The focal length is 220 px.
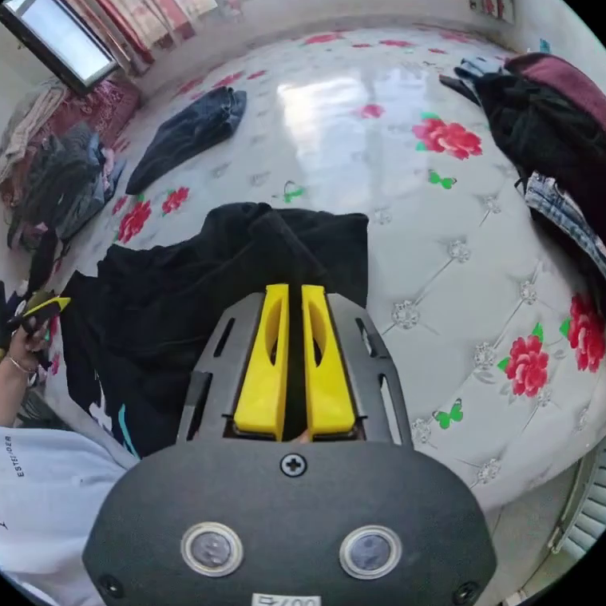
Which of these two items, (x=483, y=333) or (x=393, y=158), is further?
(x=393, y=158)

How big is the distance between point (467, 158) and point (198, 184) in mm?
520

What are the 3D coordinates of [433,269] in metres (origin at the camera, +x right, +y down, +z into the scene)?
(0.159, -0.039, 0.244)

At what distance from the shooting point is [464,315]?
0.725ft

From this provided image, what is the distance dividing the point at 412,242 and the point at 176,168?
57.4 cm

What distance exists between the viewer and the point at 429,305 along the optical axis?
235mm

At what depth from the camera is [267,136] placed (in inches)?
15.40

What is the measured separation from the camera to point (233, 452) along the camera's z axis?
4.7 cm

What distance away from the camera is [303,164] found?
0.339 m

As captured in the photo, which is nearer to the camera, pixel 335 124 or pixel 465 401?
pixel 465 401

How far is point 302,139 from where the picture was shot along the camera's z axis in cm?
36.1

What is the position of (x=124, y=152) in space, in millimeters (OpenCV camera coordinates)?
(-794, -674, 659)

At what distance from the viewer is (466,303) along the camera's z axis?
22.4 centimetres

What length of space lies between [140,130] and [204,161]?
2.679ft

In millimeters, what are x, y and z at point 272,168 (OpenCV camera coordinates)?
(-51, -242, 354)

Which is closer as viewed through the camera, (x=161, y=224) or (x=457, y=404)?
(x=457, y=404)

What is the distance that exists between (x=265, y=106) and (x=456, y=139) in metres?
0.460

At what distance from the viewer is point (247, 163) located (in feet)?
1.239

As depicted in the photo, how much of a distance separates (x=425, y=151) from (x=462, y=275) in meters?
0.225

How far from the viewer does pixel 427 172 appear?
0.280 meters

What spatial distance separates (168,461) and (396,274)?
0.268 metres
